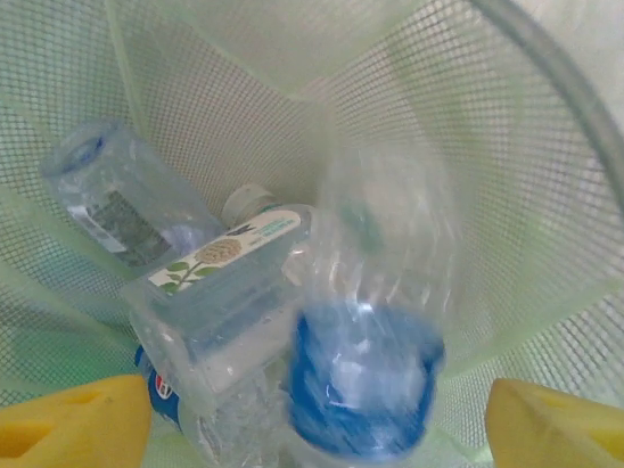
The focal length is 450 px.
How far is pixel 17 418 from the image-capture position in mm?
71

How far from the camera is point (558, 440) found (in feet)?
0.23

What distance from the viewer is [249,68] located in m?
0.21

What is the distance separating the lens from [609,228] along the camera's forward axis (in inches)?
4.65

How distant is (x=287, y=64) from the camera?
0.21m

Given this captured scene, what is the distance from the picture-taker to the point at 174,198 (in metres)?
0.22

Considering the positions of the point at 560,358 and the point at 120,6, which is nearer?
the point at 560,358

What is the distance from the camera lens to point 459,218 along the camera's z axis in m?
0.19

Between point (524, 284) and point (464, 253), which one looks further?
point (464, 253)

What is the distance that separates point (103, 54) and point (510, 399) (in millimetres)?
194

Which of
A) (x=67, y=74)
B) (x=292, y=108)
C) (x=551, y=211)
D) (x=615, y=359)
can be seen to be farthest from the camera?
(x=292, y=108)

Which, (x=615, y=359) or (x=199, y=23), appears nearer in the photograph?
(x=615, y=359)

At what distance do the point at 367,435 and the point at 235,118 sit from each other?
168 mm

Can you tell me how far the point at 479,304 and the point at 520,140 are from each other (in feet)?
0.23

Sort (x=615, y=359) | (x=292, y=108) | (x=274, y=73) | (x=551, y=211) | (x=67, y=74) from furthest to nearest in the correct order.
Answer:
1. (x=292, y=108)
2. (x=274, y=73)
3. (x=67, y=74)
4. (x=551, y=211)
5. (x=615, y=359)

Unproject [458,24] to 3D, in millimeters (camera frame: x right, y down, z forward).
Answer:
(47, -68, 144)

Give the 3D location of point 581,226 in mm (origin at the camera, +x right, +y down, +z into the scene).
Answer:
(77, -2, 127)

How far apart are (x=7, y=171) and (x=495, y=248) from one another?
206 mm

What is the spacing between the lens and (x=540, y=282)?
0.474 ft

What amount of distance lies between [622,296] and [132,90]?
203mm

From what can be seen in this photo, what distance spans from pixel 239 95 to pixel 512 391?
18.9cm

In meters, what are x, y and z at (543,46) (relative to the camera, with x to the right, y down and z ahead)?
(0.065, -0.053, 0.125)

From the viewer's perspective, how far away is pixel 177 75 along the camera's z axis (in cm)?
20.7
